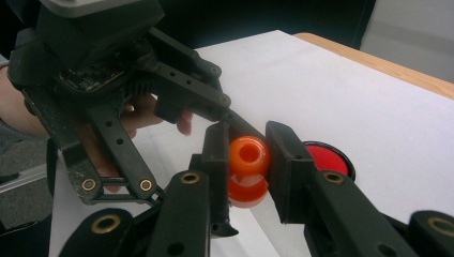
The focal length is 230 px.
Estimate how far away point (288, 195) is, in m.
0.075
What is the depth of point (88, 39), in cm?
7.9
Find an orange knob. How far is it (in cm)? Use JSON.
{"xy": [250, 151], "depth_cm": 9.5}
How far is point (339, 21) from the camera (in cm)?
106.3
